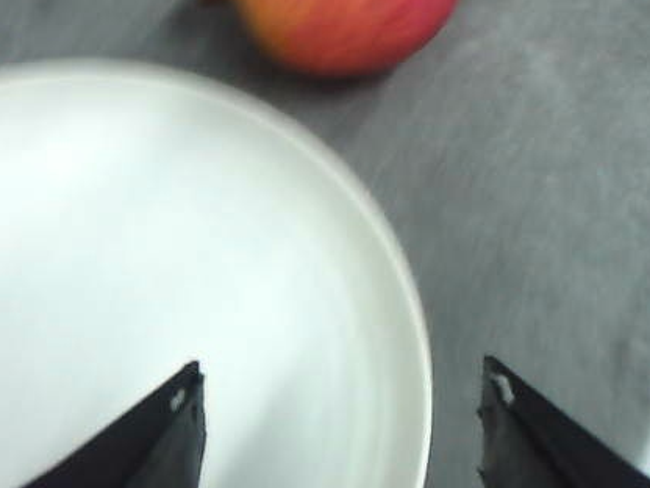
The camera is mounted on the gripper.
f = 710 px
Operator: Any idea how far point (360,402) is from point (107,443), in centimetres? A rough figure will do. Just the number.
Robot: 12
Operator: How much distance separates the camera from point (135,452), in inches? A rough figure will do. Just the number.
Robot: 4
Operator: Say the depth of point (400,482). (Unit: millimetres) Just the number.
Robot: 195
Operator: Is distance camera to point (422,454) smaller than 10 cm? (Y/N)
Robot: N.
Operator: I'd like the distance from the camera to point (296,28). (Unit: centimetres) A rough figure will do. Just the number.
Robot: 21
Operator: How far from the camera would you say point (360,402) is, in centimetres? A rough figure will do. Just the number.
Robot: 21
